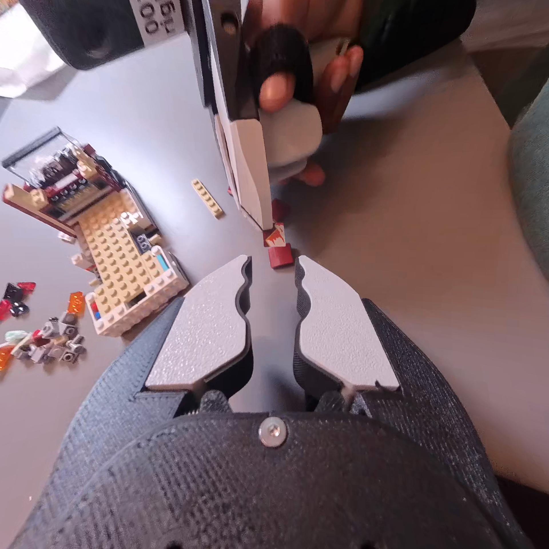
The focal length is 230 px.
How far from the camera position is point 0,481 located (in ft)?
0.49

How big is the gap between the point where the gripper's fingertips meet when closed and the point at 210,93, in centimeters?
11.8

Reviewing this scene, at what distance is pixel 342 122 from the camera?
8.19 inches

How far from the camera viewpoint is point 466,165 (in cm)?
17.1

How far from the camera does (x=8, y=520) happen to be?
0.461 feet

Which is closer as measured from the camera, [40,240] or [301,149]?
[301,149]

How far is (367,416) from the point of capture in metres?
0.06

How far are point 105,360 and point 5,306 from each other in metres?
0.11

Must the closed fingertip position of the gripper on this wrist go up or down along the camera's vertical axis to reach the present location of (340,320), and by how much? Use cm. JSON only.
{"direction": "down", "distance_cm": 2.6}

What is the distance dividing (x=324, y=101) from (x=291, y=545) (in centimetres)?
19.9

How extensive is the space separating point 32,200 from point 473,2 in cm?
41.3

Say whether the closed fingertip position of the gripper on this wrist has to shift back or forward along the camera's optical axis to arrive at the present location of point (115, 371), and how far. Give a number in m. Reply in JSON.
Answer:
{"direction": "back", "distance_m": 0.078}

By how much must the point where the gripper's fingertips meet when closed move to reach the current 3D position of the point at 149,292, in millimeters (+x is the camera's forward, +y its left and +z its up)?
(12, 85, -21)

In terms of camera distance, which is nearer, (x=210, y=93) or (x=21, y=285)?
(x=210, y=93)

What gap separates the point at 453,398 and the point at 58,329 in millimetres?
238

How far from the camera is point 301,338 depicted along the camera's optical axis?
77 mm

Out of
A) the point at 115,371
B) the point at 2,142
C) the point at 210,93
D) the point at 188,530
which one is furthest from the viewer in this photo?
the point at 2,142

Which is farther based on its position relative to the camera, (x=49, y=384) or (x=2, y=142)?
(x=2, y=142)

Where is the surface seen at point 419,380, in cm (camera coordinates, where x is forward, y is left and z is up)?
(6.4, -4.0, -3.0)

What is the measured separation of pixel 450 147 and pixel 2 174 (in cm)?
46.9

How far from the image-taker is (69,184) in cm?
17.9

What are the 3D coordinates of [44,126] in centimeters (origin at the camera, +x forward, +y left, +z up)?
(29.5, 29.5, 19.0)

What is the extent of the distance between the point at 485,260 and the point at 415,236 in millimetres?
42

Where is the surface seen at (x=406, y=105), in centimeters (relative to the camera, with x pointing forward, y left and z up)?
(20.2, -11.5, 14.8)

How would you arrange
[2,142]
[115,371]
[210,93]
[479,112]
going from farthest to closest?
[2,142], [479,112], [210,93], [115,371]

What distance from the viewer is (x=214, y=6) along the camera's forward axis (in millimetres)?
99

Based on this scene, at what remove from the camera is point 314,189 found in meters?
0.19
